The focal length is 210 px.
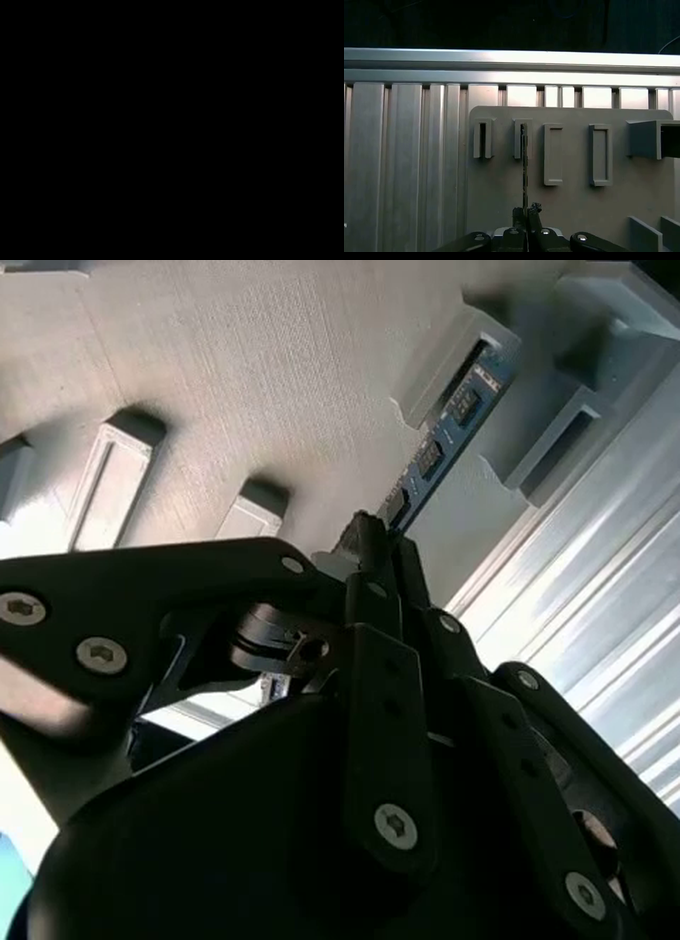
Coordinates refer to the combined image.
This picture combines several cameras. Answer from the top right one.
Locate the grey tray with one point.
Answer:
(497, 199)

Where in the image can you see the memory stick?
[523,163]

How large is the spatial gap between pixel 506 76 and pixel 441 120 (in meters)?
0.08

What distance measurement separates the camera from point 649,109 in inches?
8.67

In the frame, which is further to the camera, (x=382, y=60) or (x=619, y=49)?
(x=619, y=49)

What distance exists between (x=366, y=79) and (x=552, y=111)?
19.3 cm

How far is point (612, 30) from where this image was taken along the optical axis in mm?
1083

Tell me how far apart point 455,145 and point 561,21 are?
3.550 feet

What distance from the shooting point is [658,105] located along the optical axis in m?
0.22

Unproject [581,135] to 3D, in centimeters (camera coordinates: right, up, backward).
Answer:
(7.0, -0.7, -20.8)

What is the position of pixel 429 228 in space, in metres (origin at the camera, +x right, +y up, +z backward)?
(-0.082, -0.100, -0.205)

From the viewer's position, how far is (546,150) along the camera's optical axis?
0.20m

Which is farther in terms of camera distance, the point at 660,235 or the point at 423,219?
the point at 423,219

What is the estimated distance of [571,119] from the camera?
209 millimetres

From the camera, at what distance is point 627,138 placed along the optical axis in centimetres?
21.0

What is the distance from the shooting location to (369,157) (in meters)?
0.21

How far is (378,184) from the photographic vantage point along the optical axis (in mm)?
206

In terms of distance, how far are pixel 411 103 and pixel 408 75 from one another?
0.03 meters

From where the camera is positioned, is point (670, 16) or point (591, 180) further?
point (670, 16)
